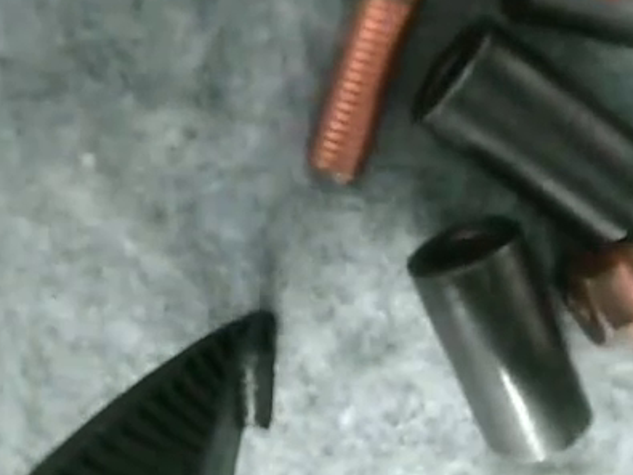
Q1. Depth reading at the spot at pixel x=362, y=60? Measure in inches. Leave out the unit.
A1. 3.6

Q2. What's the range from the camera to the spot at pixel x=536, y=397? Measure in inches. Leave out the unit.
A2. 4.1

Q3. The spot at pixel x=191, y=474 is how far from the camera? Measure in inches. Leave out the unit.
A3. 3.6

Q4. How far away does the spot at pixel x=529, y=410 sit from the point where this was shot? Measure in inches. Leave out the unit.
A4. 4.1

